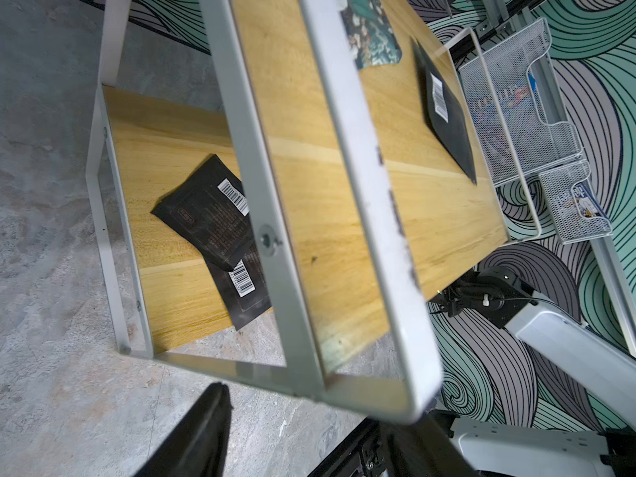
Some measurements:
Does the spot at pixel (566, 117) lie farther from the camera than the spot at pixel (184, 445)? yes
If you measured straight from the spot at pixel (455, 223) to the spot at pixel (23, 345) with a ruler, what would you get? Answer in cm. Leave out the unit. 38.9
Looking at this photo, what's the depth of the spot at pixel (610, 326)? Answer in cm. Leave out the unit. 58.3
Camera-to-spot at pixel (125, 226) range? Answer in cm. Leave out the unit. 19.0
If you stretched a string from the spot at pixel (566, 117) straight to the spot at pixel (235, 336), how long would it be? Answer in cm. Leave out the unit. 75.5
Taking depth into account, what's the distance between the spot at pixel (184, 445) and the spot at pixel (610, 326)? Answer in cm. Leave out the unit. 83.6
